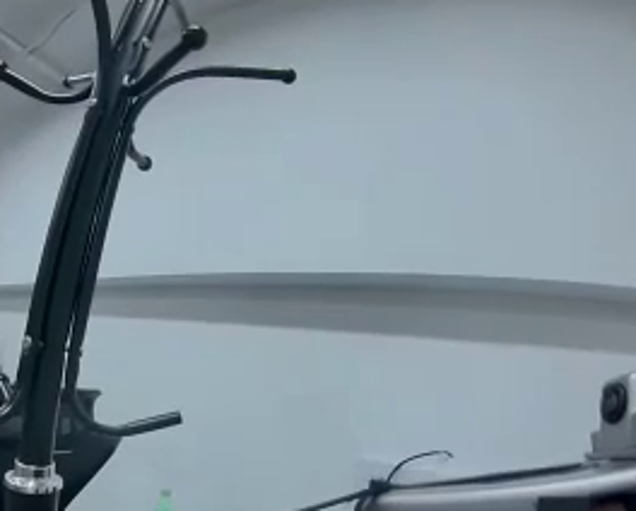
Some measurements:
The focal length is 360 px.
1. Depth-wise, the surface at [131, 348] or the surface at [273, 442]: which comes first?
Going with the surface at [273, 442].
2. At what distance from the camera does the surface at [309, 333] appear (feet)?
It's about 4.1 ft away.
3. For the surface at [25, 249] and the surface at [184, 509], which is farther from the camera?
The surface at [25, 249] is the more distant one.
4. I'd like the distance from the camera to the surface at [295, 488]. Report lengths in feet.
Close to 3.4 ft.
